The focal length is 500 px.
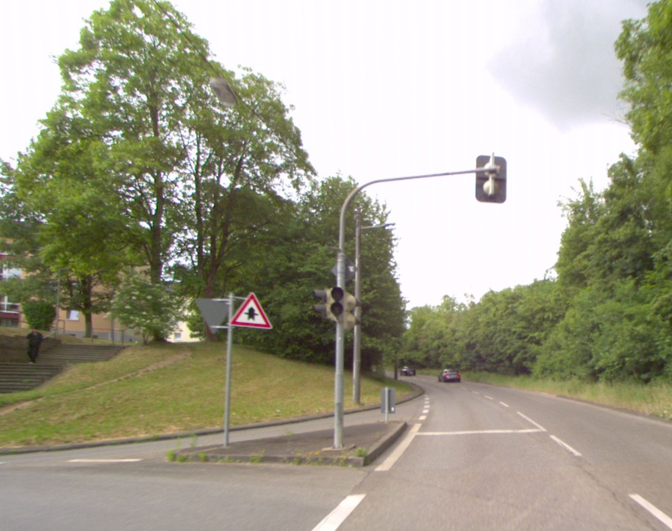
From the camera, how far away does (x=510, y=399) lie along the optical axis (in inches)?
981

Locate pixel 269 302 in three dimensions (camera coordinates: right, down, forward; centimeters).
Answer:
(-406, 249, 3526)

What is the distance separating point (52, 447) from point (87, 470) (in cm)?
587

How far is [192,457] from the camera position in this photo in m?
10.8

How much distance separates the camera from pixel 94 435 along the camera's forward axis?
16668 millimetres

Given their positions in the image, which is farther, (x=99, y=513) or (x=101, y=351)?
(x=101, y=351)

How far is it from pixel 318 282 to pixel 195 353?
8759mm

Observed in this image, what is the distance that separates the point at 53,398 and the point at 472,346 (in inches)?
1723

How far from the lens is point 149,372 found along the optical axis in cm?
2557

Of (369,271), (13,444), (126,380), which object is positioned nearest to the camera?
(13,444)

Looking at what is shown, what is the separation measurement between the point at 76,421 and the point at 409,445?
1196cm

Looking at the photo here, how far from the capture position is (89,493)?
8447 millimetres

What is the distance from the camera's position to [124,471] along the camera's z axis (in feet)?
34.4

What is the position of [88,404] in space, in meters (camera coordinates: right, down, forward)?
(-8.21, 4.94, 19.73)

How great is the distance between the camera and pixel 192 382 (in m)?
24.2

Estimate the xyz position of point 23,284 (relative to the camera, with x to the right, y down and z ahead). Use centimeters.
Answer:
(-2369, 227, 4918)

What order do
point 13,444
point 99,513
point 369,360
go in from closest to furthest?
point 99,513 → point 13,444 → point 369,360

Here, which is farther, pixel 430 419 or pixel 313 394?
pixel 313 394

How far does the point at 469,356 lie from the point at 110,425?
47.6 m

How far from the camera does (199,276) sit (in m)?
35.4

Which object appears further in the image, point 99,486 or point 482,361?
point 482,361

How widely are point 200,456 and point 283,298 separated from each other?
22.7m

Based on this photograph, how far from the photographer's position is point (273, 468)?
9.14 metres
